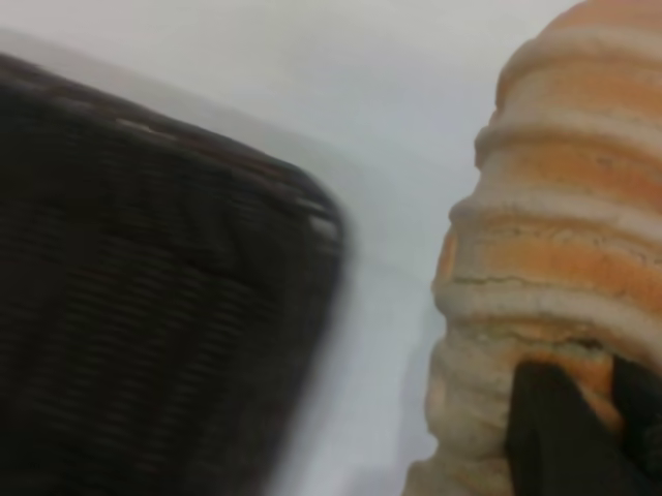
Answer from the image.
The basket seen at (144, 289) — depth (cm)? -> 33.7 centimetres
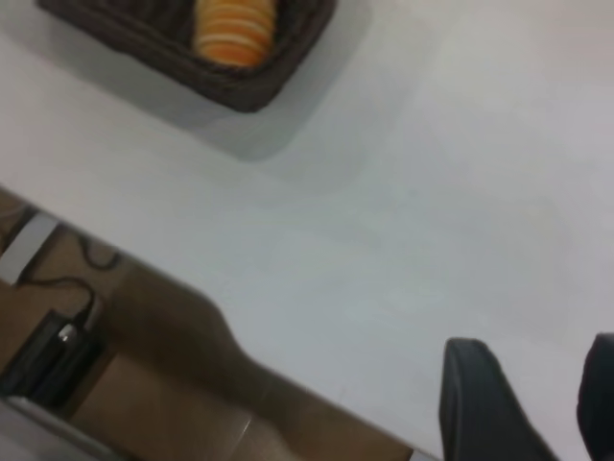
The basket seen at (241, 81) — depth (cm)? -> 38.0 centimetres
